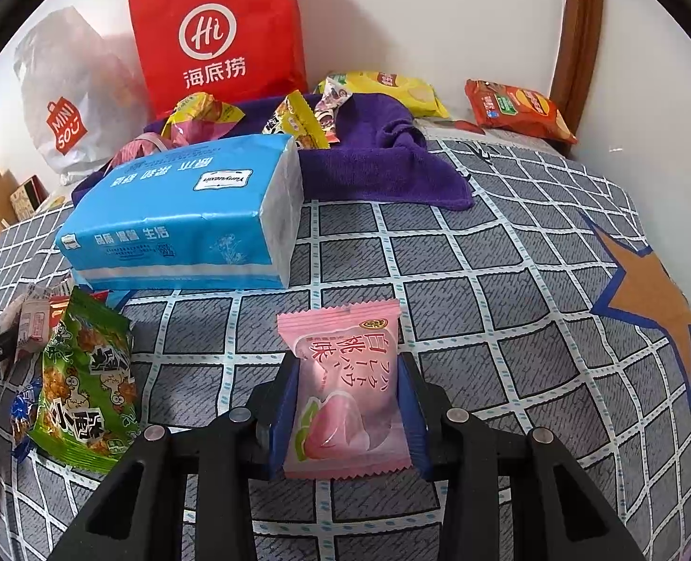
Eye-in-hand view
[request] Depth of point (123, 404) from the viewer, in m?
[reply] I'd estimate 0.086 m.
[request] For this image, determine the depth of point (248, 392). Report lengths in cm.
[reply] Its depth is about 11.3 cm.
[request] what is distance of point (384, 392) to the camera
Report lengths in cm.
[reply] Maybe 10.0 cm.
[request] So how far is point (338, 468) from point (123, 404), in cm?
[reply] Estimated: 9.1 cm.
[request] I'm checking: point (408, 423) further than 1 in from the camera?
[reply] yes
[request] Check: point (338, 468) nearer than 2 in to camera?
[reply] no
